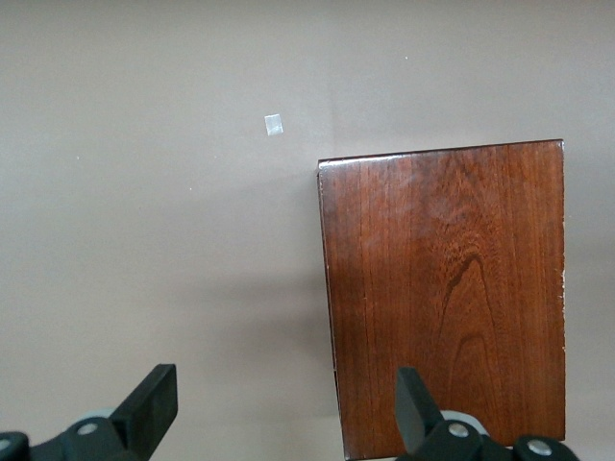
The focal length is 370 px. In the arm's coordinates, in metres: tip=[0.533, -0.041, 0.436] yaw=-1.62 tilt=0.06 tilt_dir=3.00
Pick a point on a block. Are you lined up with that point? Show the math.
Block: at (443, 240)
Where the gripper would land: (305, 233)
Offset right in the picture ≈ 0.150 m
Offset up in the picture ≈ 0.019 m
Picture right, in the arm's axes = (cos(yaw), sin(yaw)) = (cos(-1.62), sin(-1.62)) = (-0.049, -0.999)
Picture up, in the arm's axes = (-sin(yaw), cos(yaw)) = (0.999, -0.049)
Move = offset right × picture right + offset up × picture up = 0.150 × (-0.049, -0.999) + 0.019 × (0.999, -0.049) = (0.012, -0.151) m
Target = tip + move = (0.533, -0.041) + (0.012, -0.151) = (0.545, -0.192) m
Length of the move = √(0.012² + (-0.151)²) = 0.151 m
Lined up (within 0.02 m)? 0.151 ≥ 0.02, so no
